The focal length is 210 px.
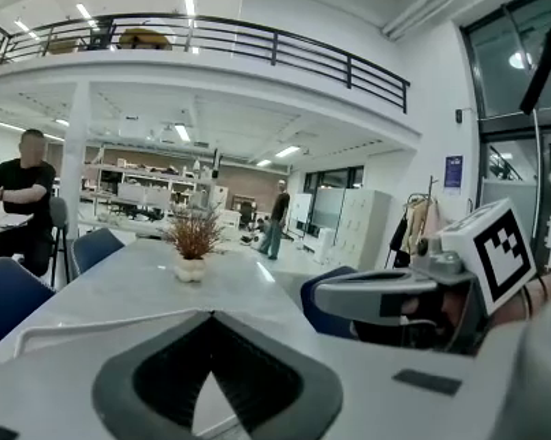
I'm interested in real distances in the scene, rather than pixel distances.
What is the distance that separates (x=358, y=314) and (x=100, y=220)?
10.549 feet

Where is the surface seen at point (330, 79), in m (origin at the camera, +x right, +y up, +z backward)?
(0.951, 2.111, -2.923)

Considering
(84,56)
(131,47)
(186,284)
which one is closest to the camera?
(186,284)

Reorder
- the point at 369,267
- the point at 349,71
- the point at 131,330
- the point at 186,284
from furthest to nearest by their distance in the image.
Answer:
the point at 369,267, the point at 349,71, the point at 186,284, the point at 131,330

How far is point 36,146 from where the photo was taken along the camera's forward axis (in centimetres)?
68.0

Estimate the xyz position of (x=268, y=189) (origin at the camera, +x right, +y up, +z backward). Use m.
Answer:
(-0.162, 0.800, -5.425)

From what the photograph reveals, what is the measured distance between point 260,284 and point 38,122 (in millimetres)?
5963

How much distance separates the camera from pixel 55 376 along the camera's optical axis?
0.471ft

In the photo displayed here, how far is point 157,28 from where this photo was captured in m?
2.033

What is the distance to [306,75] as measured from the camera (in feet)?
8.358

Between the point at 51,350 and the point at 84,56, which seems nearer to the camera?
the point at 51,350

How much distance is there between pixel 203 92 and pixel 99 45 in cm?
197.7

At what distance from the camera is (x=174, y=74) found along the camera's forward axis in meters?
2.044

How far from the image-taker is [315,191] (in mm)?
5730

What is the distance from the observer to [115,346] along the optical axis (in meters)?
0.259

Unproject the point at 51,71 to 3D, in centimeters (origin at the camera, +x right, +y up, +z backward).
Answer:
(-298.7, 222.3, -138.6)

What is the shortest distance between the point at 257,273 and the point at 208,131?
4258 mm

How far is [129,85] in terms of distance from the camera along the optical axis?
1.983 m

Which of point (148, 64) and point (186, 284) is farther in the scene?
point (148, 64)

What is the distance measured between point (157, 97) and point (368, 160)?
4448 millimetres

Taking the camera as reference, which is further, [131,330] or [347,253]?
[347,253]

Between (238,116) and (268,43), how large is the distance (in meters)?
1.422

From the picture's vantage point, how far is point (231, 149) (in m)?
4.548
